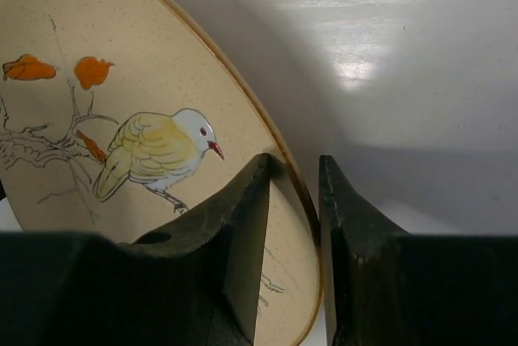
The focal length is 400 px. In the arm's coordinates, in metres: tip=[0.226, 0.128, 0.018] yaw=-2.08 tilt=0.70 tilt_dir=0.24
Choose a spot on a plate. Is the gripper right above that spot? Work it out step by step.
Plate: pixel (97, 116)
Where the gripper would land: (305, 155)
Offset right in the image ≈ -0.096 m
Offset up in the image ≈ 0.005 m
Image right, in the arm's axes = (cos(yaw), sin(yaw)) = (cos(-2.08), sin(-2.08)) = (-0.487, -0.873)
Image up, in the arm's axes = (-sin(yaw), cos(yaw)) = (0.873, -0.487)
Move = offset right · image right + offset up · image up = -0.096 · (-0.487, -0.873) + 0.005 · (0.873, -0.487) = (0.051, 0.081) m
Goal = tip + move = (0.226, 0.128) + (0.051, 0.081) = (0.277, 0.209) m
Length of the move = √(0.051² + 0.081²) = 0.096 m
Lined up (within 0.02 m)? 0.096 ≥ 0.02, so no
